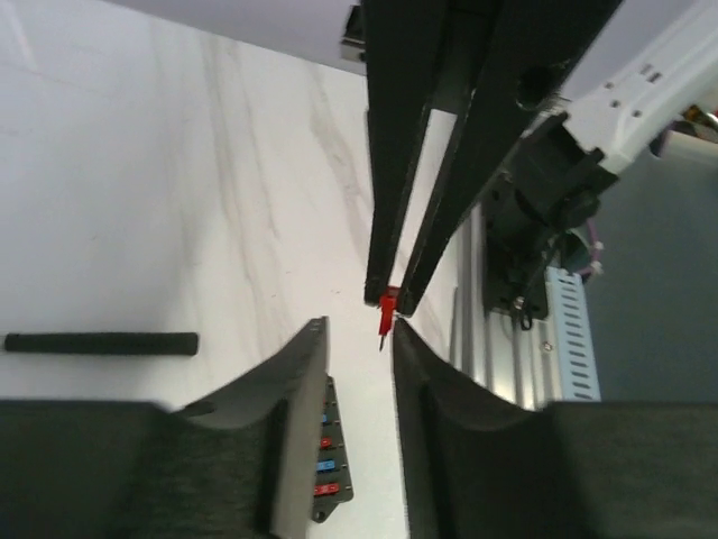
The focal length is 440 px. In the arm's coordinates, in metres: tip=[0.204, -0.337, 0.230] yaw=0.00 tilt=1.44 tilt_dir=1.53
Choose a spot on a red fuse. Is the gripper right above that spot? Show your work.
Red fuse: at (322, 491)
Where the gripper would land: (281, 448)
Offset right in the picture ≈ 0.027 m
Offset up in the picture ≈ -0.033 m
Picture right, in the arm's axes = (cos(yaw), sin(yaw)) = (cos(0.00), sin(0.00)) = (1.000, 0.000)
Picture up, in the arm's axes = (-sin(yaw), cos(yaw)) = (0.000, 1.000)
Move = offset right × picture right + offset up × picture up = 0.027 × (1.000, 0.000) + (-0.033) × (0.000, 1.000) = (0.027, -0.033) m
Goal = tip + move = (0.204, -0.337) + (0.027, -0.033) = (0.231, -0.370) m
Length of the move = √(0.027² + (-0.033)²) = 0.043 m
Lined up (within 0.02 m)? 0.043 ≥ 0.02, so no
